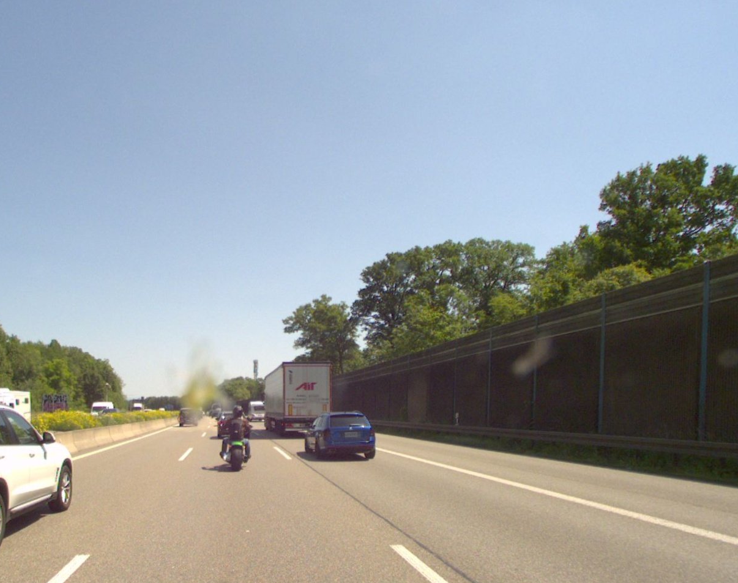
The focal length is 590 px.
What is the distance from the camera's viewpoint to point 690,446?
48.9 feet

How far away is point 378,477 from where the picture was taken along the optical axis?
514 inches

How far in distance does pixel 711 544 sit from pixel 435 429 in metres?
23.5

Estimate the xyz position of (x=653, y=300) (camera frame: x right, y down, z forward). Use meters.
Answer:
(7.53, 0.47, 19.03)

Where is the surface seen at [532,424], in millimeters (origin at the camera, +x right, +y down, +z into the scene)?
(5997, 5168, 24283)

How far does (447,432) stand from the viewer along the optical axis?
97.7 ft

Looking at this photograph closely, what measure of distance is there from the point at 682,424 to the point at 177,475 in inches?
513

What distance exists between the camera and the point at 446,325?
7779 cm

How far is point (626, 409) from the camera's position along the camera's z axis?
63.6 ft

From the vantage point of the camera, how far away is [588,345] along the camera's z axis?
2149cm

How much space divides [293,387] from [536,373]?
1186 centimetres

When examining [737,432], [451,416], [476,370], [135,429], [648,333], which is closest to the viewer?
[737,432]

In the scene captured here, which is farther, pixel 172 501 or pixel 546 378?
pixel 546 378

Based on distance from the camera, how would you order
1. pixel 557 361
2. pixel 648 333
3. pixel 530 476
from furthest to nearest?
pixel 557 361, pixel 648 333, pixel 530 476

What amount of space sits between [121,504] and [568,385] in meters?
17.3

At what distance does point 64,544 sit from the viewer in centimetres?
586

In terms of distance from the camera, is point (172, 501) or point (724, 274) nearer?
point (172, 501)

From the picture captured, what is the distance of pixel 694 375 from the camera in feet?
56.0

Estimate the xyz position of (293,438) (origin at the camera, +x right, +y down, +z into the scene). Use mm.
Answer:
(-4022, 7594, 30670)

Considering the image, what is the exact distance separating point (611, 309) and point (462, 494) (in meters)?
12.0

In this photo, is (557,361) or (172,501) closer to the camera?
(172,501)

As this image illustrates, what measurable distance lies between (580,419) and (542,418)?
90.9 inches

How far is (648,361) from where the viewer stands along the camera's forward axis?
18.8 m
